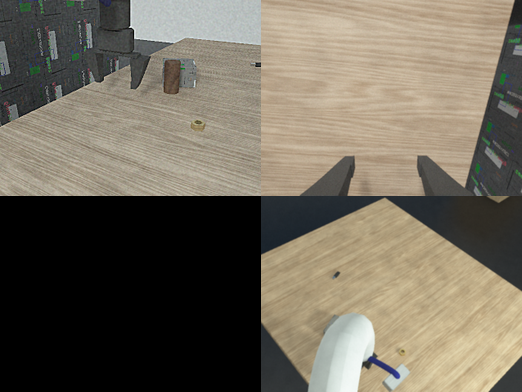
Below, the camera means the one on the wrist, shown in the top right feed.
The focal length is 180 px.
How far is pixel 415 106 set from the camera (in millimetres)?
210

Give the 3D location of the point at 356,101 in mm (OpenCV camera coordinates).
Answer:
(-39, 4, 203)

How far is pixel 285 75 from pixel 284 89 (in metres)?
0.015

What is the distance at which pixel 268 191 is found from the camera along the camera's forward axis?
0.236m

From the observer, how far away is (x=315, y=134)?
0.700 feet

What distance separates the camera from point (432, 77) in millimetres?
200

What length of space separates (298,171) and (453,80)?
0.721 ft

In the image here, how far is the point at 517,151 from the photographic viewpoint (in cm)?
59.7

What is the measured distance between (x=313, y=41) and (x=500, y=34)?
7.55 inches

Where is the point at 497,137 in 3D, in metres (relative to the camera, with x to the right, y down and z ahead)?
(0.391, 0.144, 0.690)

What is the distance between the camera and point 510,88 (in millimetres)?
642

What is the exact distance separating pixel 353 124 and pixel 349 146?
0.095 feet

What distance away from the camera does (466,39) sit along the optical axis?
189mm

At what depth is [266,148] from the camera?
215mm

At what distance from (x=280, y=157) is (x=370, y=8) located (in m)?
0.203

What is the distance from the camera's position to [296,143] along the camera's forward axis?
21.6 centimetres

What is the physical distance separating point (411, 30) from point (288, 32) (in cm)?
12.4

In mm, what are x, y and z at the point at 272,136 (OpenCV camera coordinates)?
(-141, 45, 211)
